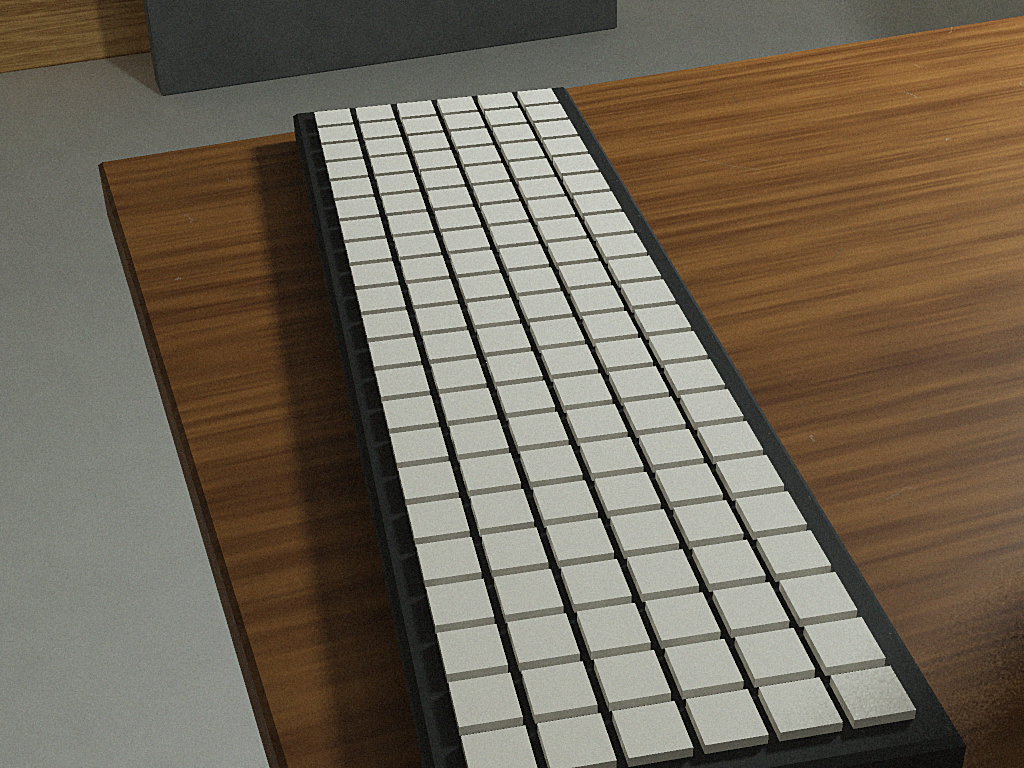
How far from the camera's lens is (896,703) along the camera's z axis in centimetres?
38.2

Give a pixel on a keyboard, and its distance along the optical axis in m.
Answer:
(580, 469), 0.468 m

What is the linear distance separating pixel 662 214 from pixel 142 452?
52.22 inches

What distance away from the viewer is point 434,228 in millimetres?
611

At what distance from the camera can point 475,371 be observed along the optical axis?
51.6 centimetres

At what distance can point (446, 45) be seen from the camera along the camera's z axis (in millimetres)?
2946

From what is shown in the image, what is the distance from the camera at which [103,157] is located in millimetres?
2593

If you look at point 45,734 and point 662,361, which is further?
point 45,734

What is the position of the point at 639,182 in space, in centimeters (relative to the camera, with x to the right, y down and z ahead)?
(5.6, -8.8, 67.4)

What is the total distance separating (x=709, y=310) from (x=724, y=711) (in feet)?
0.75

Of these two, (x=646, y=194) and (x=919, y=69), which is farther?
(x=919, y=69)

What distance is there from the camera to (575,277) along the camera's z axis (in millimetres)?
569

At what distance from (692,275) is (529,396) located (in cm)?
12.8

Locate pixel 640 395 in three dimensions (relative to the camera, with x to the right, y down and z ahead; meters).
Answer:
(0.042, 0.004, 0.501)

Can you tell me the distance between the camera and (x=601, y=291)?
1.835ft

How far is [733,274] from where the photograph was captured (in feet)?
1.98

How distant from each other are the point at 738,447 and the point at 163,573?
128.9 centimetres
